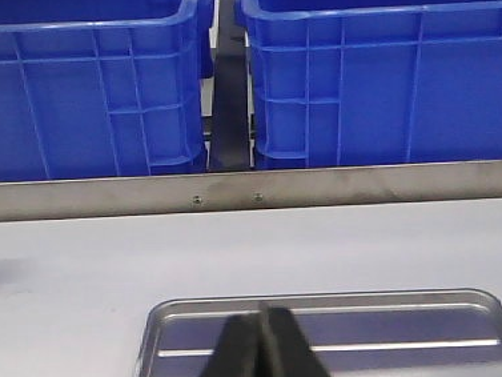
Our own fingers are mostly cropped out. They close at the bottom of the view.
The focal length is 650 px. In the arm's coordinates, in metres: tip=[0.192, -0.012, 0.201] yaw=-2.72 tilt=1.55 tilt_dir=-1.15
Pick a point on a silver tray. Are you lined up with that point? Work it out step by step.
Silver tray: at (465, 365)
Spot straight below the gripper: below the image
Offset right in the image ≈ 0.119 m
Offset up in the image ≈ 0.233 m
Image right, in the arm's axes = (cos(yaw), sin(yaw)) = (cos(-2.72), sin(-2.72)) = (-0.912, -0.409)
Image up, in the arm's axes = (-sin(yaw), cos(yaw)) = (0.409, -0.912)
Move = offset right × image right + offset up × image up = 0.119 × (-0.912, -0.409) + 0.233 × (0.409, -0.912) = (-0.013, -0.261) m
Target = tip + move = (0.192, -0.012) + (-0.013, -0.261) = (0.179, -0.273) m
Distance to move = √((-0.013)² + (-0.261)²) = 0.261 m
Lined up (within 0.02 m)? 0.261 ≥ 0.02, so no
